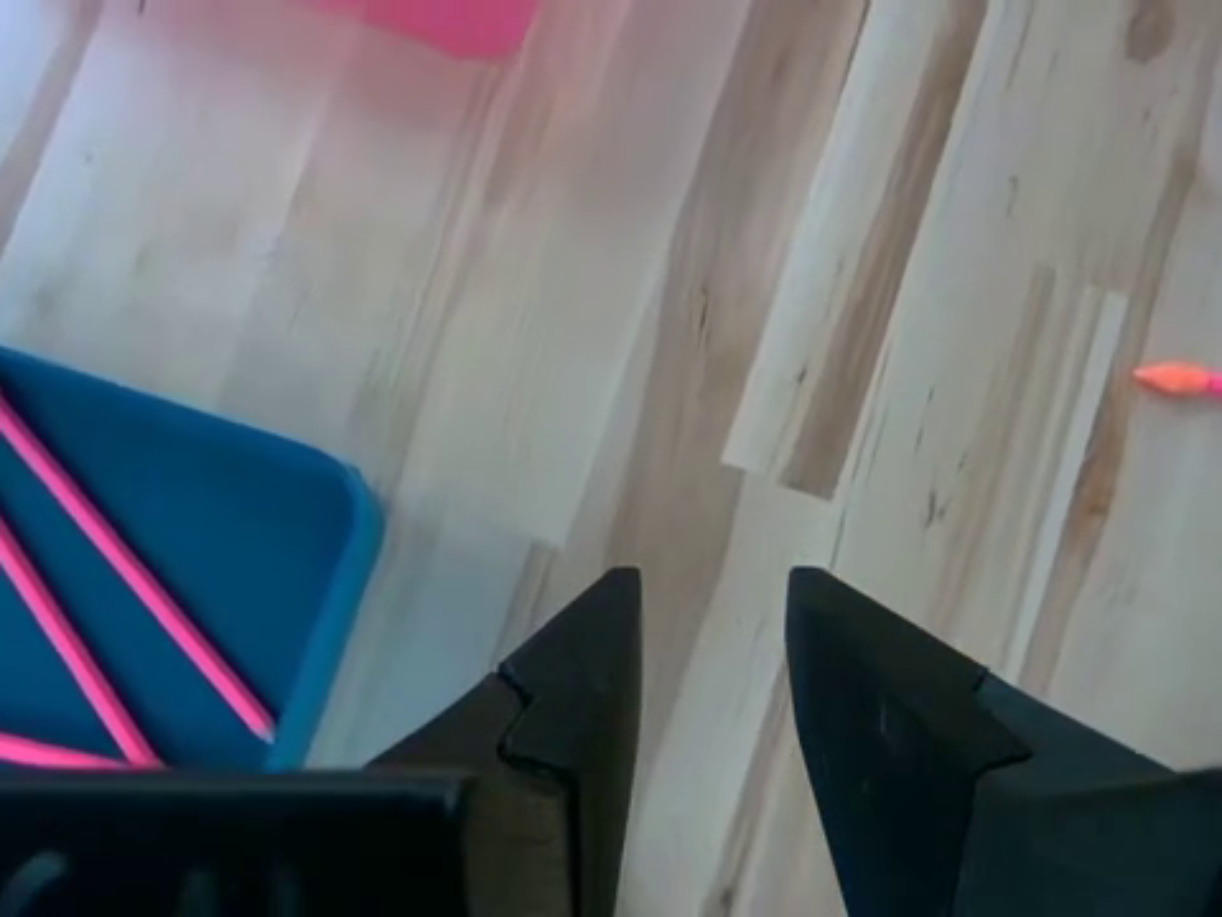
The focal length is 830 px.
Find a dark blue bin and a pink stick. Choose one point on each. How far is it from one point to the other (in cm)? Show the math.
Dark blue bin: at (248, 518), depth ≈ 29.1 cm
Pink stick: at (192, 640), depth ≈ 28.4 cm
Difference in the image plane ≈ 4.5 cm
Depth difference = 29.1 − 28.4 = 0.7 cm
Distance = √(difference in the image plane² + depth difference²) = √(4.5² + 0.7²) = 4.6 cm
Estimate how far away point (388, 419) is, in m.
0.298
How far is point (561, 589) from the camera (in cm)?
29.9
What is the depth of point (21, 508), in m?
0.285
